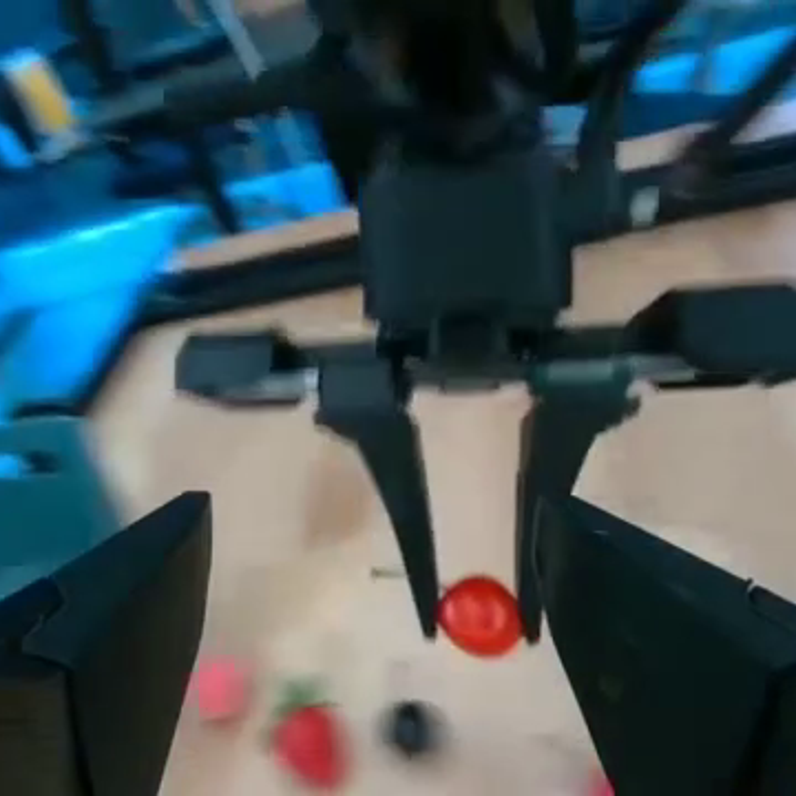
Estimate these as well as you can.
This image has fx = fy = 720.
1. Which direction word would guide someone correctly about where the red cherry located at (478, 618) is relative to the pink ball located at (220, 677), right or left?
right
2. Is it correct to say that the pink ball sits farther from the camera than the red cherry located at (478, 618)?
yes
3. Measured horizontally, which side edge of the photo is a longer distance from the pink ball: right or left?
right
